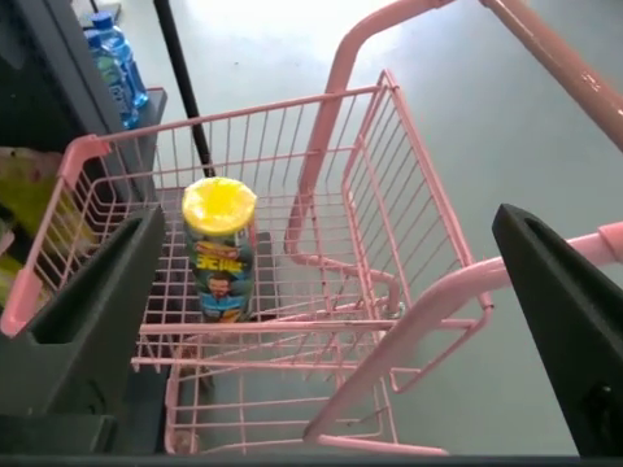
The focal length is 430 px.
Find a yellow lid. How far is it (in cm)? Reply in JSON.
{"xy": [219, 200], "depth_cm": 39.3}
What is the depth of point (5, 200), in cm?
63.4
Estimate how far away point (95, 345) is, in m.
0.080
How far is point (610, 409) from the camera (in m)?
0.074
